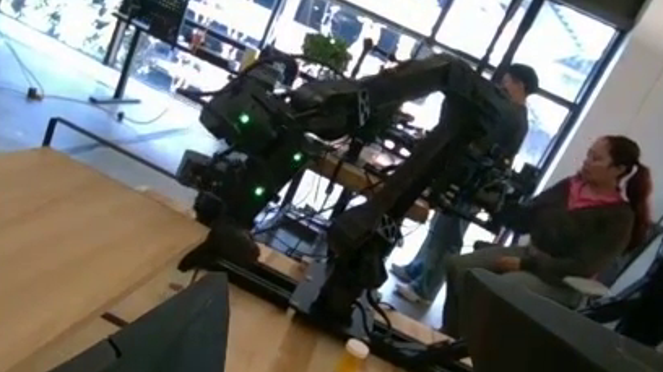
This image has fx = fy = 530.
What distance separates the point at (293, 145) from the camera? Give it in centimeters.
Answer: 60.7 centimeters
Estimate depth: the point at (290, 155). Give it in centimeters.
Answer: 60.7 centimeters
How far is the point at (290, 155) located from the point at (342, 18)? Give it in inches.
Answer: 136.1 inches
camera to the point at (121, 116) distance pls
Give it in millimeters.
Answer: 3912 millimeters
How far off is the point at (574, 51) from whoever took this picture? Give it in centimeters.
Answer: 417.0 centimeters
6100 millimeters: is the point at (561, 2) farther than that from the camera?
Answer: no
